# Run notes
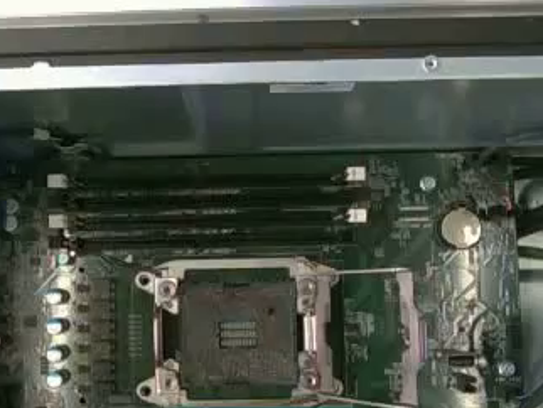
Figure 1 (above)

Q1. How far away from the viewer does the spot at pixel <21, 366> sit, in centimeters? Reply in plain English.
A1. The estimated depth of the spot at pixel <21, 366> from the camera is 32.7 cm.

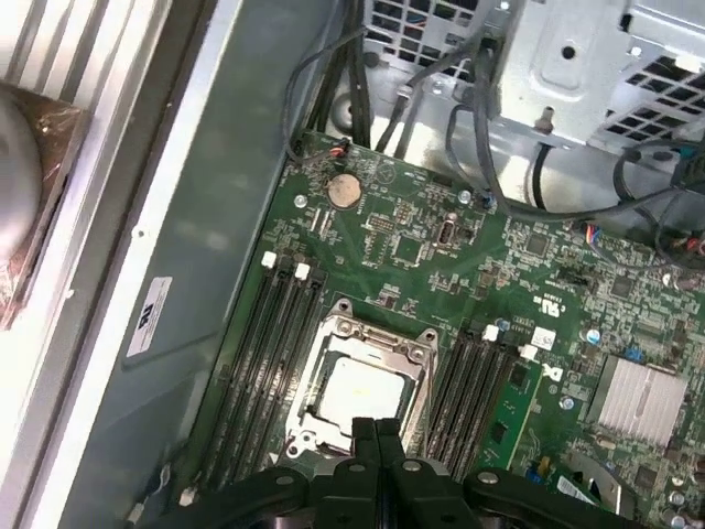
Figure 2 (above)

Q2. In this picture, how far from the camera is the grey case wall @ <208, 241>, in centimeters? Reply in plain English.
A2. The camera sees the grey case wall @ <208, 241> at a depth of 19.4 cm.

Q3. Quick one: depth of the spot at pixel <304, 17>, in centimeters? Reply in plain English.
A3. The estimated depth of the spot at pixel <304, 17> from the camera is 21.7 cm.

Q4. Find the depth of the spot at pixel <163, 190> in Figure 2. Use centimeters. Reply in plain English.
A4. From the lens, the spot at pixel <163, 190> in Figure 2 is about 12.1 cm away.

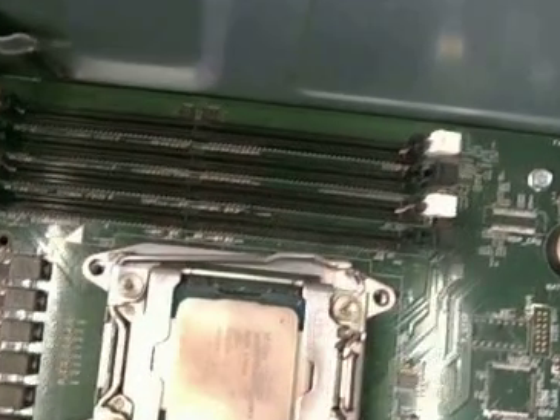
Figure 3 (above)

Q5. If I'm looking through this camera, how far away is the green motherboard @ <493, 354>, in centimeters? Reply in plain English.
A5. The photo places the green motherboard @ <493, 354> at a depth of 20.6 cm.

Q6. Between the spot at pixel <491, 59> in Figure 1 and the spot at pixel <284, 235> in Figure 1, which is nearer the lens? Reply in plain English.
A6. Looking at the spot at pixel <284, 235> in Figure 1 and the spot at pixel <491, 59> in Figure 1, what sits nearer the lens is the spot at pixel <491, 59> in Figure 1.

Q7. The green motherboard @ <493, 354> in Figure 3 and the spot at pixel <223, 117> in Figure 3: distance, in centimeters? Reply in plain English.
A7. From the green motherboard @ <493, 354> in Figure 3 to the spot at pixel <223, 117> in Figure 3 it is 12.0 cm.

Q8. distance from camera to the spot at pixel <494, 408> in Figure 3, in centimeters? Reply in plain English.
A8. The z-distance from the camera to the spot at pixel <494, 408> in Figure 3 is 20.2 cm.

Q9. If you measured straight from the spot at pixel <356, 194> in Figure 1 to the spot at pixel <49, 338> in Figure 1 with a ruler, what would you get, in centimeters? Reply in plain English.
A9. The spot at pixel <356, 194> in Figure 1 and the spot at pixel <49, 338> in Figure 1 are 17.2 cm apart.

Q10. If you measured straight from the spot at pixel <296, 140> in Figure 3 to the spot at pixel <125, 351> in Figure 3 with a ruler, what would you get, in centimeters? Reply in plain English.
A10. The Euclidean distance from the spot at pixel <296, 140> in Figure 3 to the spot at pixel <125, 351> in Figure 3 measures 9.0 cm.

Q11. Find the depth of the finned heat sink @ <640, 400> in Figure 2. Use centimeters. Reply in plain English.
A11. Measured from the camera, the finned heat sink @ <640, 400> in Figure 2 is 25.5 cm away.

